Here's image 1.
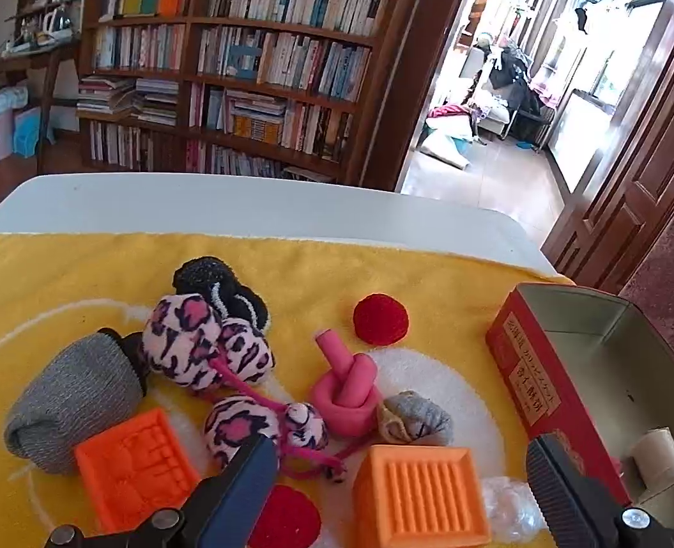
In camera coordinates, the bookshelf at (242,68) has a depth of one thousand three hundred ninety-nine millimetres.
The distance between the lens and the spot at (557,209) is two thousand seven hundred ninety-five millimetres.
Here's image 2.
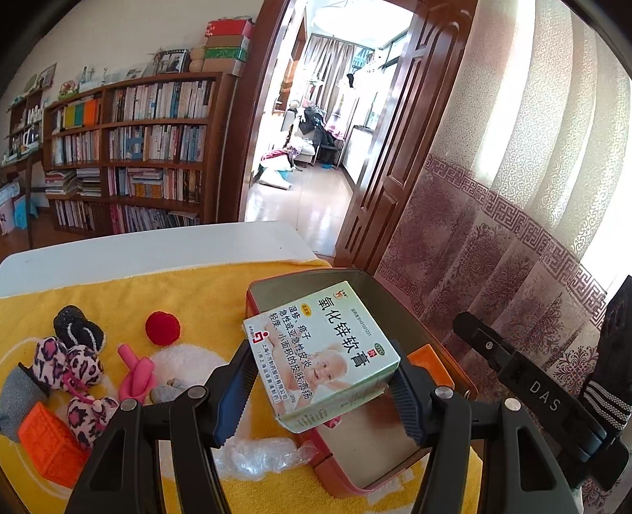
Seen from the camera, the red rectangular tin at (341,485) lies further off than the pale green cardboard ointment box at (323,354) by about thirty millimetres.
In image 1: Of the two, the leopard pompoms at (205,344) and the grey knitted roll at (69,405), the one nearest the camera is the grey knitted roll.
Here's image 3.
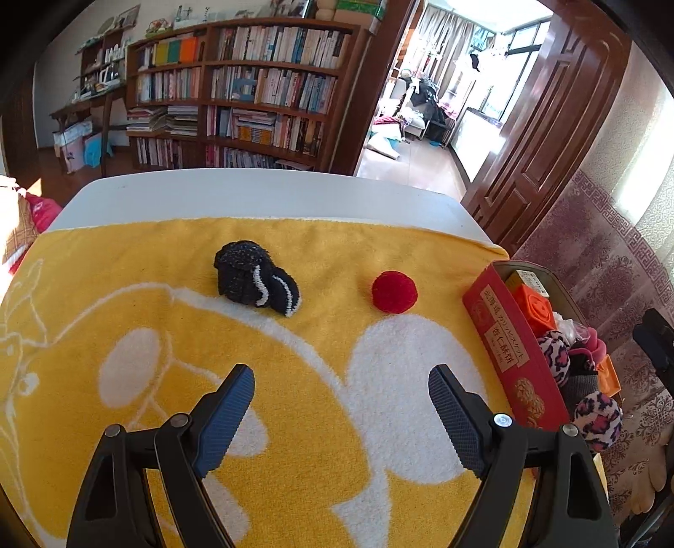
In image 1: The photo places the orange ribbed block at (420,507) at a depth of one hundred forty-nine millimetres.
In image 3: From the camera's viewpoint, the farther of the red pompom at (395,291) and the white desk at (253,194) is the white desk.
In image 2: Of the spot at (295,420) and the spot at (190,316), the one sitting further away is the spot at (190,316).
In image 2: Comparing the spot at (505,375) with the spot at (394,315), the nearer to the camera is the spot at (505,375).
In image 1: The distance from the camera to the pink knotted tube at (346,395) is two hundred thirty-one millimetres.
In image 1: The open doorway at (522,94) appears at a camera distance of three thousand seven hundred twelve millimetres.
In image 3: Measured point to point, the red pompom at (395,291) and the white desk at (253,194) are two hundred forty-five millimetres apart.
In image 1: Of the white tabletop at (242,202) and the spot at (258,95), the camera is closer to the white tabletop at (242,202).
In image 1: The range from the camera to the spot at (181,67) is one thousand four hundred thirty-seven millimetres.
